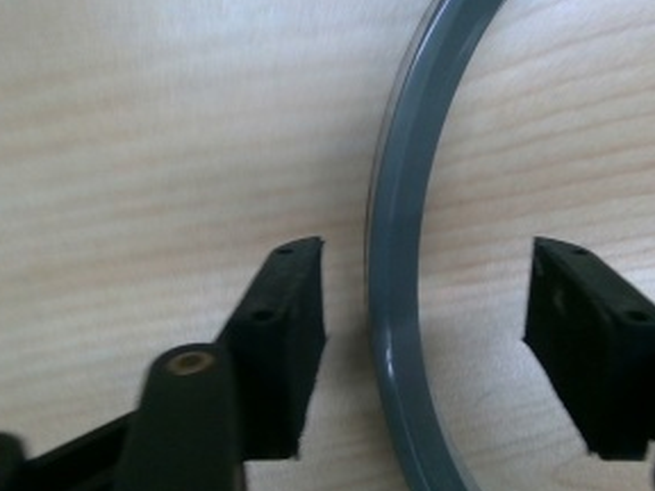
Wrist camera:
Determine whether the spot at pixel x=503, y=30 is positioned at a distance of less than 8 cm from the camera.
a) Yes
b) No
b
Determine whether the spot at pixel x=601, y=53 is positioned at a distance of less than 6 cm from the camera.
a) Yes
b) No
b
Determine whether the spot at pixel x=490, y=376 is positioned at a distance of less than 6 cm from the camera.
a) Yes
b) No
b
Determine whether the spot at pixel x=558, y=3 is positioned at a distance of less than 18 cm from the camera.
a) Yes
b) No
a
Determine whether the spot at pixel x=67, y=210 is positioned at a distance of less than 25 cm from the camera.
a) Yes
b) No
a
